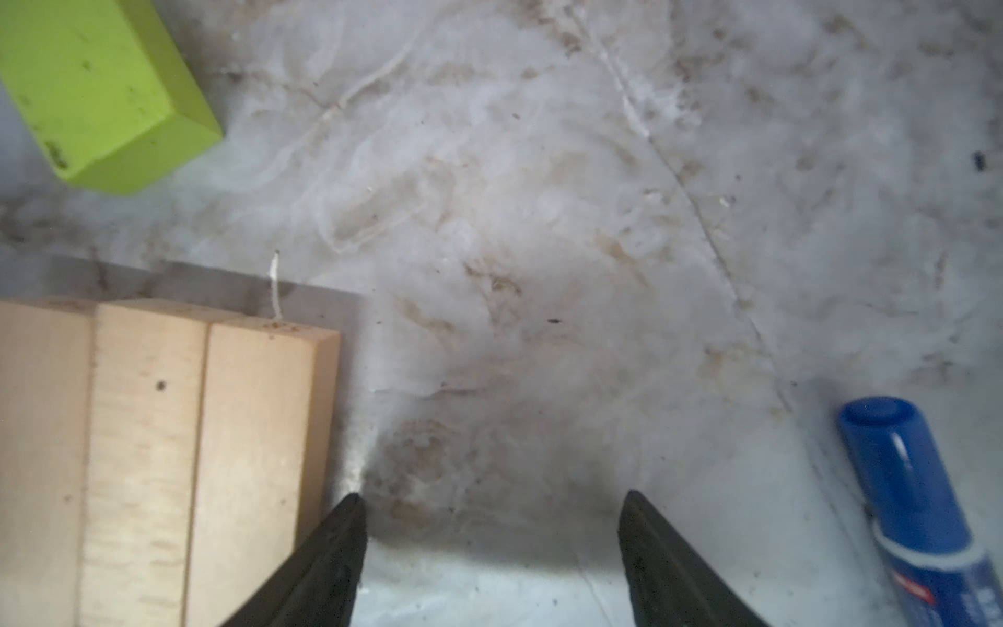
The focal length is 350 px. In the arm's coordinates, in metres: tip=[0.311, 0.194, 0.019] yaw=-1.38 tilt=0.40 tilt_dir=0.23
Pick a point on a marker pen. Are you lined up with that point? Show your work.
Marker pen: at (912, 489)
Spot straight below the gripper: (490, 502)
Offset right in the image: about 0.101 m
Offset up in the image: about 0.010 m
Image right, in the arm's axes = (cos(yaw), sin(yaw)) = (cos(-1.38), sin(-1.38)) = (0.190, -0.982)
Image up, in the arm's axes = (-sin(yaw), cos(yaw)) = (0.982, 0.190)
Move = offset right * image right + offset up * image up = 0.101 * (0.190, -0.982) + 0.010 * (0.982, 0.190) = (0.029, -0.097) m
Target = tip + move = (0.311, 0.194) + (0.029, -0.097) = (0.340, 0.097) m
Distance to move = sqrt(0.029^2 + (-0.097)^2) = 0.101 m
Lined up (within 0.02 m)? 0.101 >= 0.02, so no
